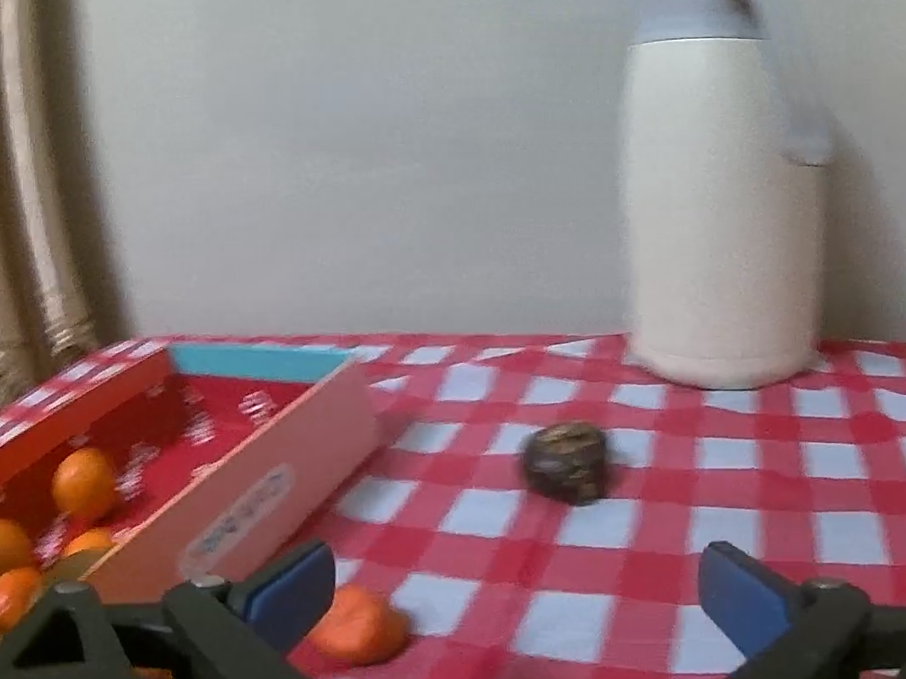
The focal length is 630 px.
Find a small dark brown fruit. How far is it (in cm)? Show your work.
Position in the image: (565, 461)
Opposite edges: (522, 463), (609, 463)
Size in the image = 609 - 522 = 87 px
Physical size ~ 4.0 cm
Depth = focal length * physical size / size in the image = 630 * 4.0 / 87 = 29.0 cm
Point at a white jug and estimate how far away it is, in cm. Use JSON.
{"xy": [725, 152], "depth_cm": 31.1}
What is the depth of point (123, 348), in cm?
59.2
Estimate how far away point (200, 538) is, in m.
0.22
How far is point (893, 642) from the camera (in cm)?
7.6
